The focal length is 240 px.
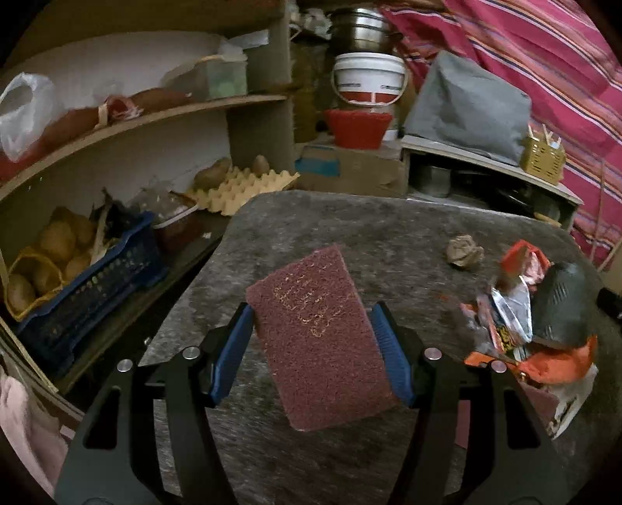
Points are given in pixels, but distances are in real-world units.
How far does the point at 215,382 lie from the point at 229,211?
0.573m

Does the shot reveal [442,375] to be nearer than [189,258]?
Yes

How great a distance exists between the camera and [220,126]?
28.71 inches

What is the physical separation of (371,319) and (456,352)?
0.142 meters

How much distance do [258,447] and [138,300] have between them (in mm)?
358

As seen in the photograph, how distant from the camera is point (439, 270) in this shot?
0.270 m

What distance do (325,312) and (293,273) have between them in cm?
2.5

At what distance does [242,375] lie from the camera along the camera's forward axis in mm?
173

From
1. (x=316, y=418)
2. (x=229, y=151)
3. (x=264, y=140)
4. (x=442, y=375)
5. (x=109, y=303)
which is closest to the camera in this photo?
(x=442, y=375)

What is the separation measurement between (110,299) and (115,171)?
346mm

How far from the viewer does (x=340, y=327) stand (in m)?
0.102

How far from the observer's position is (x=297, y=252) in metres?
0.305

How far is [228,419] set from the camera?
138mm

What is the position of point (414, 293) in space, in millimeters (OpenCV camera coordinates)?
(114, 50, 243)

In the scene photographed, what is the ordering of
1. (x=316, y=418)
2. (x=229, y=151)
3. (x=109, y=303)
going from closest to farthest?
(x=316, y=418)
(x=109, y=303)
(x=229, y=151)

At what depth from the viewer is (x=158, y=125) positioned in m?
0.508

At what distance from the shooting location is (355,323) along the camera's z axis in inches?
3.98

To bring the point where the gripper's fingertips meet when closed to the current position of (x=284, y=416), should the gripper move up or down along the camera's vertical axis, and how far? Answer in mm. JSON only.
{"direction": "down", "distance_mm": 89}

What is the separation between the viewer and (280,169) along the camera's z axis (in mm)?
770

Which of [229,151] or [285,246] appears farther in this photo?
[229,151]

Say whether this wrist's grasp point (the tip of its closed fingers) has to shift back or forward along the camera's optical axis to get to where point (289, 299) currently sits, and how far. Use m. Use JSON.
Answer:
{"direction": "back", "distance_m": 0.019}

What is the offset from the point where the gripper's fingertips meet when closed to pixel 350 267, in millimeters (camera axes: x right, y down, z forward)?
(46, -12, 149)

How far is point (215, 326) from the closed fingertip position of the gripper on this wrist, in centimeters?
13.1

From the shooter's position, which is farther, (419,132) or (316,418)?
(419,132)

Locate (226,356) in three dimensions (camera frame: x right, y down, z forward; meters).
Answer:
(-0.030, 0.039, 0.077)

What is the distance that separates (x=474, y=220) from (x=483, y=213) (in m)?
0.048

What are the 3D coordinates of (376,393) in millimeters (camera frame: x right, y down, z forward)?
(29, 64, 88)
